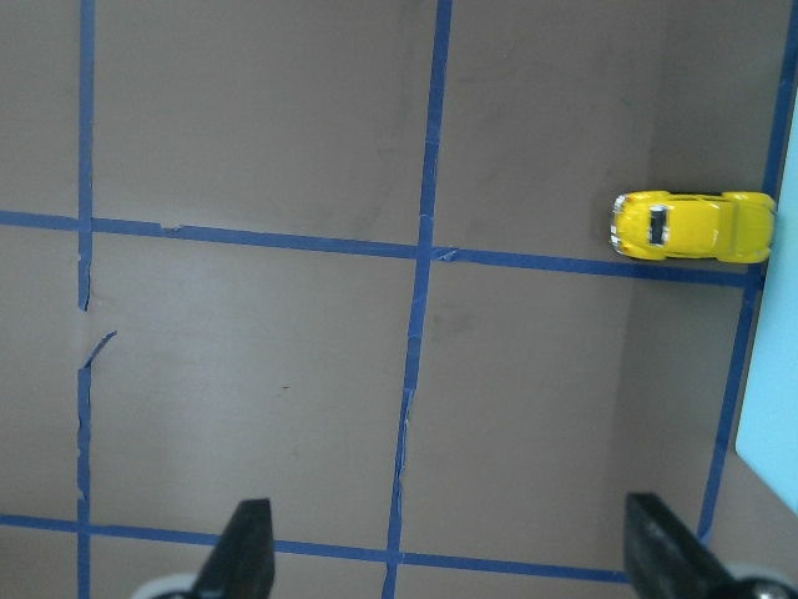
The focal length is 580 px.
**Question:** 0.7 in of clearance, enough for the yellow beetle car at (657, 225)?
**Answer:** no

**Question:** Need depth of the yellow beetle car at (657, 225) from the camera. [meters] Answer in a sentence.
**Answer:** The estimated depth of the yellow beetle car at (657, 225) from the camera is 0.382 m.

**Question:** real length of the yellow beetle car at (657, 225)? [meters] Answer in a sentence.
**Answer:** At full length, the yellow beetle car at (657, 225) measures close to 0.108 m.

